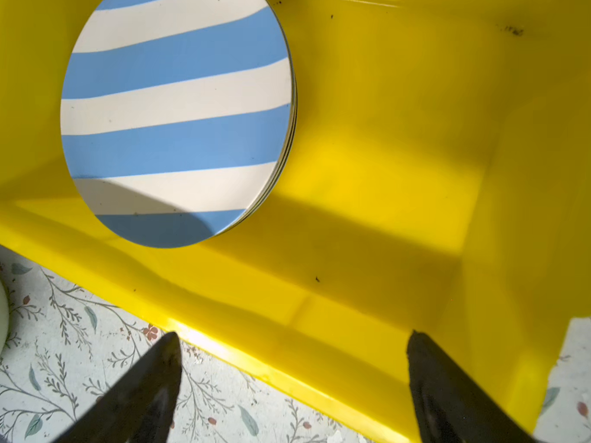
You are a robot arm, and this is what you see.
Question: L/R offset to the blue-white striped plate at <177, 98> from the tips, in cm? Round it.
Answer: left 9cm

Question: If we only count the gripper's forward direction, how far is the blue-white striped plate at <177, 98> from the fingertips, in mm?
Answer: 165mm

